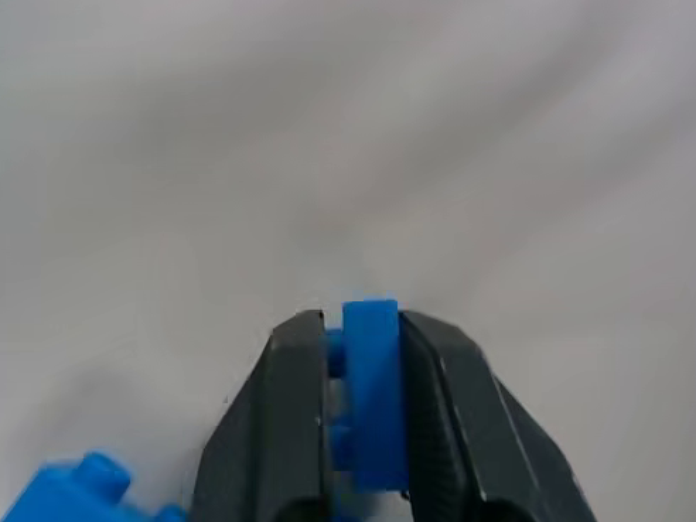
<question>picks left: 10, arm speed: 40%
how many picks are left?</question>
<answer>10 picks</answer>
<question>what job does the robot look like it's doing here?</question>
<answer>It seems to be picking up or moving blue toy bricks.</answer>
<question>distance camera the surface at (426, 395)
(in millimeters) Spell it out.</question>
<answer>Seventy-four millimetres</answer>
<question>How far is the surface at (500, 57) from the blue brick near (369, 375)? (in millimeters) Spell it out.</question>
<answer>Eighty-five millimetres</answer>
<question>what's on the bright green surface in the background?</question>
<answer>The background surface isn't green, it's a plain pale grey.</answer>
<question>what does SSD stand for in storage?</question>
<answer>Solid-state drive</answer>
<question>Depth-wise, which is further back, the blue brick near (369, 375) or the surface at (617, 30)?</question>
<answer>The surface at (617, 30)</answer>
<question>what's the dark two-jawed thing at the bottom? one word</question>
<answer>Gripper</answer>
